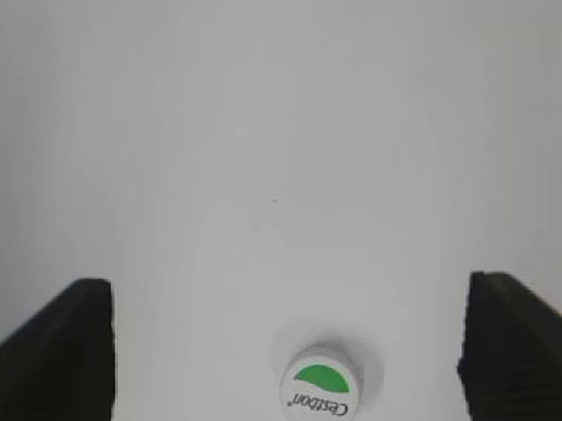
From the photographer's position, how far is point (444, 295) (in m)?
0.269

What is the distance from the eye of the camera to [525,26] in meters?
0.263

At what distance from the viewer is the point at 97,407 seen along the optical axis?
112mm

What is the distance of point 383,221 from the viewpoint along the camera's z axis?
0.273 m

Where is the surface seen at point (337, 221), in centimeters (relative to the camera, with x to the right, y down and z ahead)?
(2.2, 0.4, 27.6)

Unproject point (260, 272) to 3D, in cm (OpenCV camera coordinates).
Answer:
(-0.8, 2.4, 28.0)

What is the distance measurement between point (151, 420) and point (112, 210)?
8.5 centimetres

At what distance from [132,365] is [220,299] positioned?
1.76 inches

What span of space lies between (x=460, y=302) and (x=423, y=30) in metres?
0.105

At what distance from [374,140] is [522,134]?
0.055m

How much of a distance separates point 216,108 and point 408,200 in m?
0.085

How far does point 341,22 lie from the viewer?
27.5 cm

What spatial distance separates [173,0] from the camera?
28.5cm

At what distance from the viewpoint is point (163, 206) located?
0.286 m

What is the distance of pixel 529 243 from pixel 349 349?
0.079m

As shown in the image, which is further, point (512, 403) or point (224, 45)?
point (224, 45)

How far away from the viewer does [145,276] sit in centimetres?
28.8

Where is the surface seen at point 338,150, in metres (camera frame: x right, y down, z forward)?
(0.023, -0.024, 0.275)

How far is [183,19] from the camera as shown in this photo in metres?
0.285

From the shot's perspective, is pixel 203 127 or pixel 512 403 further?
pixel 203 127
